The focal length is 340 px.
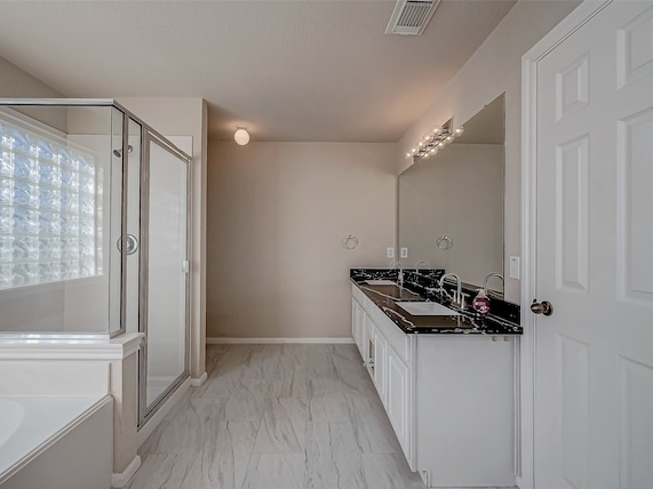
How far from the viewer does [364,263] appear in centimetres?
423

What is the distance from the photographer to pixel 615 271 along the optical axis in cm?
122

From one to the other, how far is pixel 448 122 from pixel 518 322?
1630 mm

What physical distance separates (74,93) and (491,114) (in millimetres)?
3250

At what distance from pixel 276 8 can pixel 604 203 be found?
1782 mm

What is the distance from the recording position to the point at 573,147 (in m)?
1.43

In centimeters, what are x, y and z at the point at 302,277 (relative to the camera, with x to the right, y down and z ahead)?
(-30, 40, 421)

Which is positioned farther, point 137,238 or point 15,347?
point 137,238

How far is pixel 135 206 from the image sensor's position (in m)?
2.16

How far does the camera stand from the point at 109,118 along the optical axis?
1.91 metres

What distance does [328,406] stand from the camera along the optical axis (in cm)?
259

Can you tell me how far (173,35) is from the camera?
2047mm

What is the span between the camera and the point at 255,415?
95.6 inches

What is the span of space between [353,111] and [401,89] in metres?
0.57

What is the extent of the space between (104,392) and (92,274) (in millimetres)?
817

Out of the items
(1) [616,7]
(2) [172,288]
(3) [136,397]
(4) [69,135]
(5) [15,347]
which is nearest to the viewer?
(1) [616,7]

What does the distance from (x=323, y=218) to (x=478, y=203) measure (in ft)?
7.33

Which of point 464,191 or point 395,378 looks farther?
point 464,191

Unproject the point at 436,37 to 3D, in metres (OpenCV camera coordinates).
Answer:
(0.66, -1.25, 2.07)

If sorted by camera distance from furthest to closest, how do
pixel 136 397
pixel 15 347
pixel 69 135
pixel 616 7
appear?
1. pixel 69 135
2. pixel 136 397
3. pixel 15 347
4. pixel 616 7

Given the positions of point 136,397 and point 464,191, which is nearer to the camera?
point 136,397

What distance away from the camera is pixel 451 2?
1.78m

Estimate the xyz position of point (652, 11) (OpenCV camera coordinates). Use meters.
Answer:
(1.02, -0.73, 1.10)
